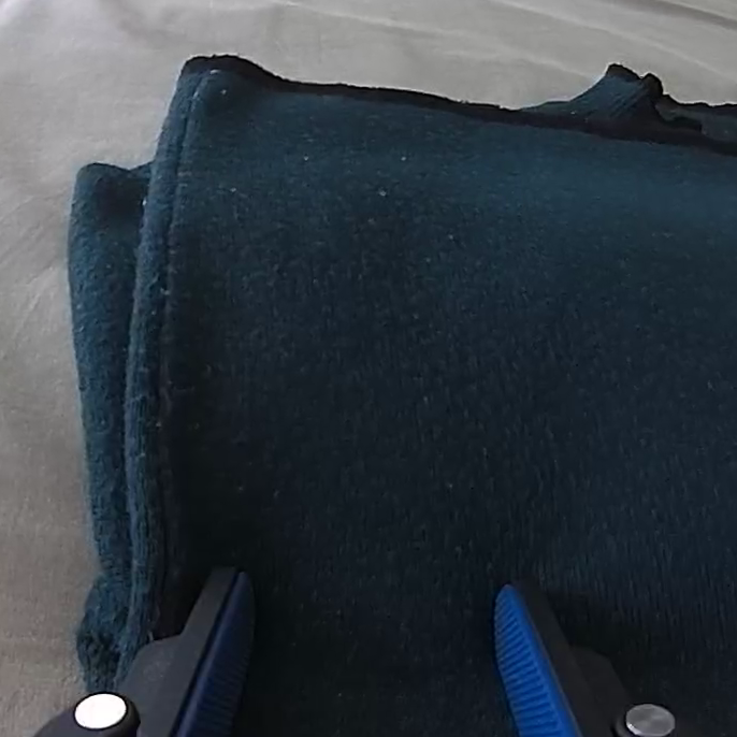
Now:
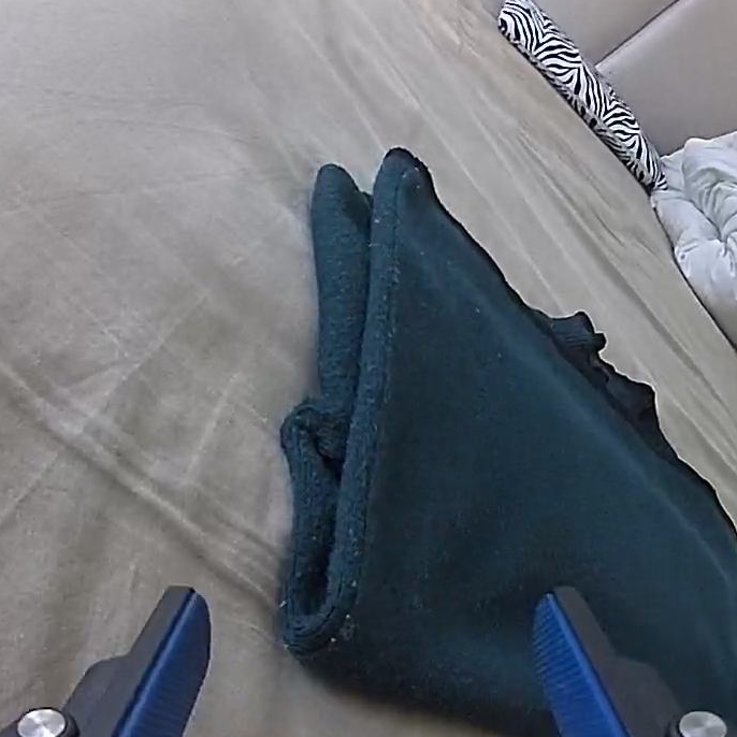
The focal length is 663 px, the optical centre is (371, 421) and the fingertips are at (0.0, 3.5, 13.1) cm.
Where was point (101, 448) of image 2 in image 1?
out of view
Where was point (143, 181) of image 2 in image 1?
out of view
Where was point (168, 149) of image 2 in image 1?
out of view
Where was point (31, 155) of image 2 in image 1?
out of view
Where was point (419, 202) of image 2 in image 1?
[237, 108]
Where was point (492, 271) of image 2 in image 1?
[422, 108]
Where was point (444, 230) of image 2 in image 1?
[299, 115]
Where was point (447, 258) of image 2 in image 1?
[305, 153]
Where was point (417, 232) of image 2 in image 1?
[231, 158]
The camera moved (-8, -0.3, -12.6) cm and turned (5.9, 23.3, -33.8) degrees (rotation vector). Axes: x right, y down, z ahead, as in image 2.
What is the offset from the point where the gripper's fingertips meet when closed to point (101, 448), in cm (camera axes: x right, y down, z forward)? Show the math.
Match in image 1: out of view, so can't triangulate
Estimated depth: about 14.3 cm
Right of the camera: about -6.2 cm
Down from the camera: about 0.6 cm
From the fingertips = (right, down, depth) - fingertips = (-6.2, 0.6, 14.3) - (0.0, 3.5, 13.1) = (-6.2, -2.9, 1.2) cm
Between the fingers? no
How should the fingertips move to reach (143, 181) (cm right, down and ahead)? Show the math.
Match in image 1: out of view, so can't triangulate
Estimated depth: about 19.5 cm
Right of the camera: about -7.4 cm
Down from the camera: about -7.8 cm
From the fingertips = (right, down, depth) - fingertips = (-7.4, -7.8, 19.5) - (0.0, 3.5, 13.1) = (-7.4, -11.3, 6.4) cm
Between the fingers? no
